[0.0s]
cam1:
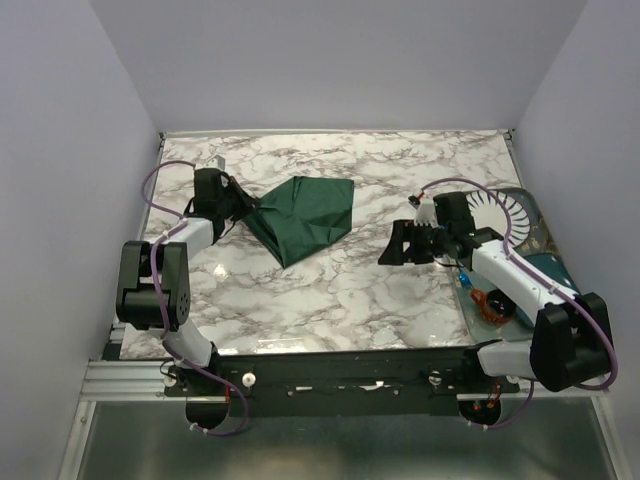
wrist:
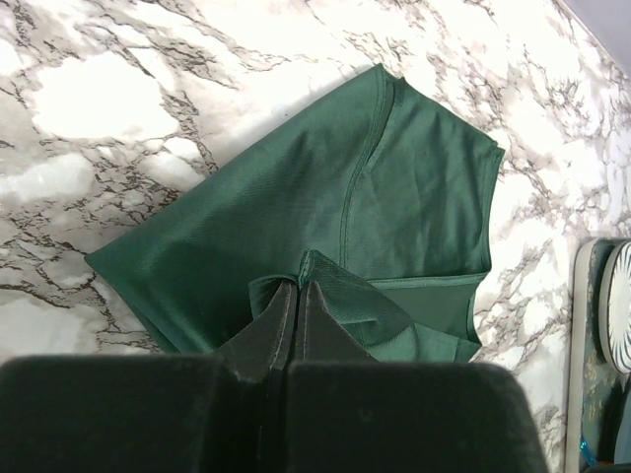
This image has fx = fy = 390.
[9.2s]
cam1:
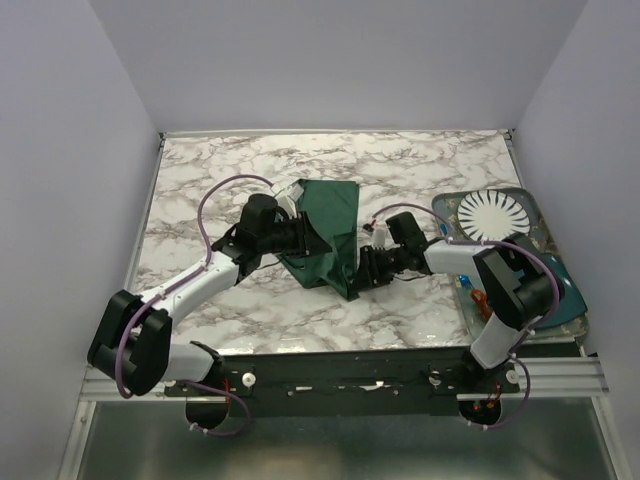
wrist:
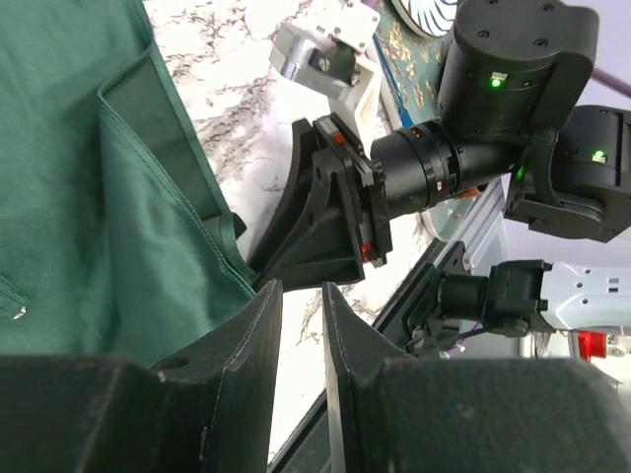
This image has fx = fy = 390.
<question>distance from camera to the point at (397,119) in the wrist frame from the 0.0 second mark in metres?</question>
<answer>about 0.282 m</answer>
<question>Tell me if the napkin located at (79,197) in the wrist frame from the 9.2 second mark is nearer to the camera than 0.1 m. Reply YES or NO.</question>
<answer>NO</answer>
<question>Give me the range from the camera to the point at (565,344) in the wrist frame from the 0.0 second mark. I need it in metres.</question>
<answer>about 0.501 m</answer>
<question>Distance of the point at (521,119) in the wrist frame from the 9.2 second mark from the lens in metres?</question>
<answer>about 0.217 m</answer>
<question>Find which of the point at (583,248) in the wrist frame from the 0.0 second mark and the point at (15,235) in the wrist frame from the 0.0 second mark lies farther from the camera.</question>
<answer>the point at (583,248) in the wrist frame from the 0.0 second mark</answer>
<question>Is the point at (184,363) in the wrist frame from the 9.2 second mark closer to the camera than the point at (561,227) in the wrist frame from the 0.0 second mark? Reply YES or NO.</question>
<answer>YES</answer>
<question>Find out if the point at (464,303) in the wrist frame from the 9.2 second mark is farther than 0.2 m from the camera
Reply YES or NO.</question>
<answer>YES</answer>
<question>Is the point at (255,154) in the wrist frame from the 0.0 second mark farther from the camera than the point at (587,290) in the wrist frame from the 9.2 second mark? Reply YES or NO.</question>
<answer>NO</answer>
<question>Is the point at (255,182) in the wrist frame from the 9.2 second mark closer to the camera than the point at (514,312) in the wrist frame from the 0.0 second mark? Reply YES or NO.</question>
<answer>YES</answer>
